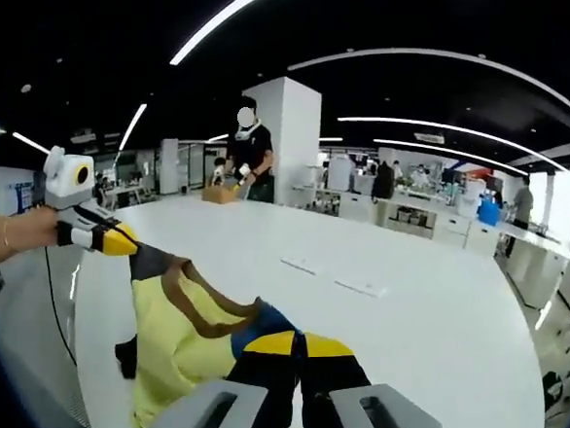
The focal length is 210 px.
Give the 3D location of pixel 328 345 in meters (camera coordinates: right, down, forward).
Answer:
(0.021, 0.065, 0.086)

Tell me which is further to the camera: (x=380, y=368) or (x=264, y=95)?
(x=264, y=95)

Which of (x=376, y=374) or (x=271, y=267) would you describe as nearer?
(x=376, y=374)

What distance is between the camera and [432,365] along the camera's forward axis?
191 mm

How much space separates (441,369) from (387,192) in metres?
2.29

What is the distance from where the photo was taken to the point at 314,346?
85mm

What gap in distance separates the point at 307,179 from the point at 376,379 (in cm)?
290.3

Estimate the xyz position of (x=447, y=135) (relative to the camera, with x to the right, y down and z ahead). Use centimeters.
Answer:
(436.1, -230.7, 404.2)

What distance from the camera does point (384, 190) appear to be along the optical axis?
219.2 cm

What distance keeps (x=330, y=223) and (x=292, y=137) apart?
242.0 centimetres

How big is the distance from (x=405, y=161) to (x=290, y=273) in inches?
228.15

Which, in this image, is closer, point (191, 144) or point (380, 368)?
point (380, 368)

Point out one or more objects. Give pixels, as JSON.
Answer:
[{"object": "garment", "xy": [186, 338]}]

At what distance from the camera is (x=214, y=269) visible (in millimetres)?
507

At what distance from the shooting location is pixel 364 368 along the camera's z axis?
0.22 metres

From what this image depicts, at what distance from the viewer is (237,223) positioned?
3.096 feet

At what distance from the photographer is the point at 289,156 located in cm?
307.9

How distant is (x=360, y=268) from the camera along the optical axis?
0.53 m
